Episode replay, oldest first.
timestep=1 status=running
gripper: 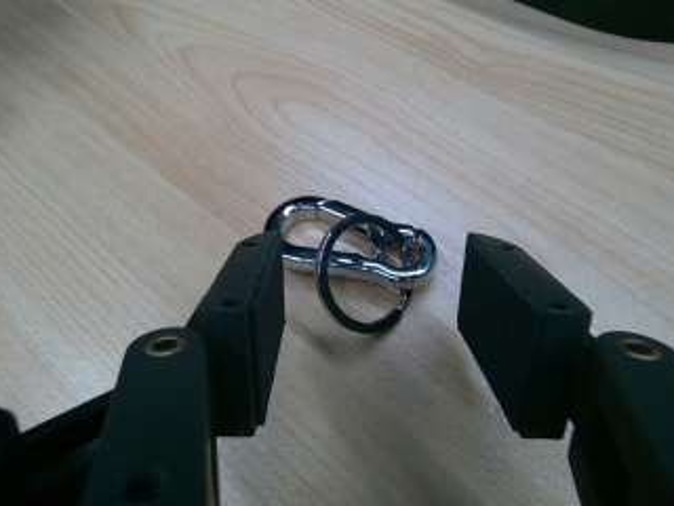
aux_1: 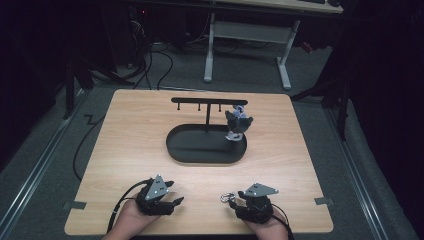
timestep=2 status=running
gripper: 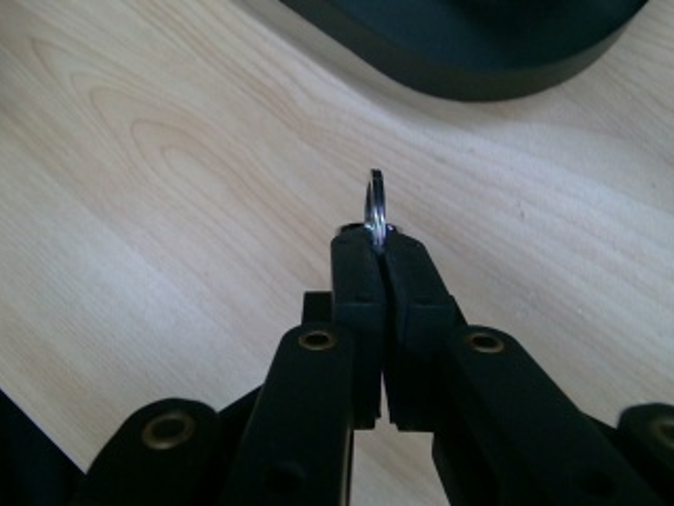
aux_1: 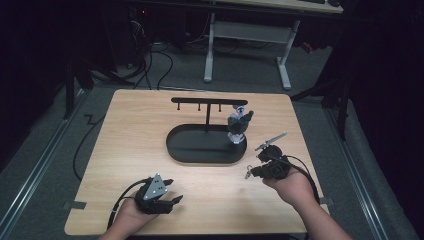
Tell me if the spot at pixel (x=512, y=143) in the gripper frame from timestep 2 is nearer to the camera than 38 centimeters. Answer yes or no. yes
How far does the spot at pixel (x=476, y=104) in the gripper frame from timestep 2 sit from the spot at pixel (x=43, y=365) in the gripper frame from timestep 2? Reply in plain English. I get 23.6 centimeters.
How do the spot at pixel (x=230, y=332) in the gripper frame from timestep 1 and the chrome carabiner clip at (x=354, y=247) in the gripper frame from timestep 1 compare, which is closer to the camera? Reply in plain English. The spot at pixel (x=230, y=332) in the gripper frame from timestep 1 is closer.
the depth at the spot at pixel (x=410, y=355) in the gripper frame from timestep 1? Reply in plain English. It's 11.5 centimeters away.
